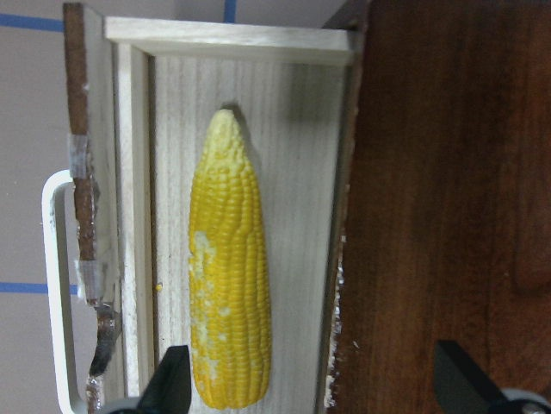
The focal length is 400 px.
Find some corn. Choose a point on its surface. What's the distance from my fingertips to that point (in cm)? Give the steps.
Where the fingertips would meet: pixel (308, 352), depth ≈ 16.0 cm
Corn: pixel (228, 285), depth ≈ 23.2 cm
Ahead = object depth − fingertip depth = 23.2 − 16.0 = 7.2 cm
Right of the fingertips ≈ -4.1 cm
Down from the fingertips ≈ -1.3 cm
Straight-line distance = √(ahead² + right² + down²) = √(7.2² + (-4.1)² + (-1.3)²) = 8.4 cm
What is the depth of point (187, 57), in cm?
25.2
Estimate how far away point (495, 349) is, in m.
0.211
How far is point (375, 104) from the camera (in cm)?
17.9
